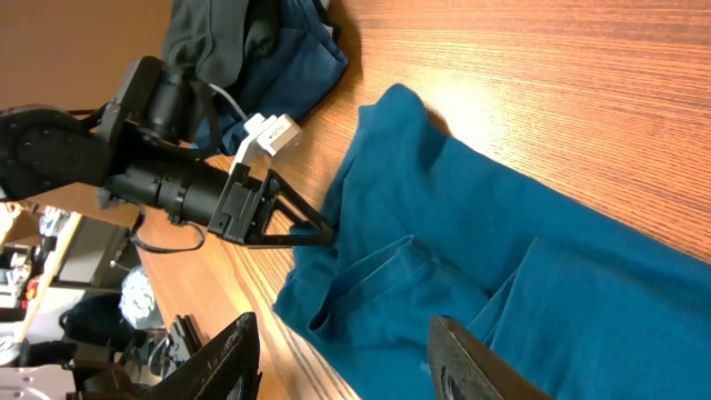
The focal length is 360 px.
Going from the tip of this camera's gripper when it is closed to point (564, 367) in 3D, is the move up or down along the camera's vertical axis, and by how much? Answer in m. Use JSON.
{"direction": "down", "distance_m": 0.066}

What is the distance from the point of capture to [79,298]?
6.938 ft

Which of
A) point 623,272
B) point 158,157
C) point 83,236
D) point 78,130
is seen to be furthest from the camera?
point 83,236

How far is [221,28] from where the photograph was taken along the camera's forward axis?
41.1 cm

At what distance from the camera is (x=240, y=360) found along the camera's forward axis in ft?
0.253

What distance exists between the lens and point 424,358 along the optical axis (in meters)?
0.282

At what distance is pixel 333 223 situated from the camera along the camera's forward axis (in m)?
0.375

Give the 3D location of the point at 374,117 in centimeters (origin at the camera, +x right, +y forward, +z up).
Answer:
(2.3, 36.8, 8.3)

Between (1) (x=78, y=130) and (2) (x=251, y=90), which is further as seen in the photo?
(2) (x=251, y=90)

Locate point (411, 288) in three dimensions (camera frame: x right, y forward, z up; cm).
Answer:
(4.7, 28.5, -7.1)

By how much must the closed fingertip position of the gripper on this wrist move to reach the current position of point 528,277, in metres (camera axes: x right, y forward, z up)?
(0.116, 0.140, -0.016)

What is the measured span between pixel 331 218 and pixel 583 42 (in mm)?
269

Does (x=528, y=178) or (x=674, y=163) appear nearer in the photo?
(x=674, y=163)

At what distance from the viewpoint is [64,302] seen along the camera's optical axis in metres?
2.059

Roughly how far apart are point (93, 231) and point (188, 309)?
2.057 m

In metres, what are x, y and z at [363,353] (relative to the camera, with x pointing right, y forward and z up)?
(0.010, 0.316, -0.136)

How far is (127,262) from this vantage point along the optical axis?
92.04 inches

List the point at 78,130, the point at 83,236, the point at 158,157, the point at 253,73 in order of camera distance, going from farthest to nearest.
the point at 83,236
the point at 253,73
the point at 158,157
the point at 78,130

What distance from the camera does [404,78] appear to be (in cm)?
39.2

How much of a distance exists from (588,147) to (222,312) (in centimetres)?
46.1

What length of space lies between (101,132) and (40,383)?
237 millimetres

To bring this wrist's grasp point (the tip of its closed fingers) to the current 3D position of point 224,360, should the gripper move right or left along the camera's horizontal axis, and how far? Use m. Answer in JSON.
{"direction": "left", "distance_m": 0.024}

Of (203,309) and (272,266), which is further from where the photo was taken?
(203,309)

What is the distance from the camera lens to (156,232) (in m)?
0.716

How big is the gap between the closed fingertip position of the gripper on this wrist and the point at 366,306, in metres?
0.229

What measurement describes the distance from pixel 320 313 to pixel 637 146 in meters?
0.274

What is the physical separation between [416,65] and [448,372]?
1.187ft
